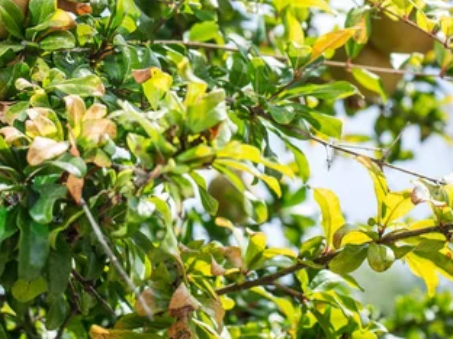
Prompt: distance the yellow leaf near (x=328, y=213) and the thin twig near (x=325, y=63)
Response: 12.0 cm

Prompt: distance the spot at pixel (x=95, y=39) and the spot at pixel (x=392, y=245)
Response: 22.1 cm

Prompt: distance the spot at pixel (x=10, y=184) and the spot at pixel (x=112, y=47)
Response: 15.4 cm

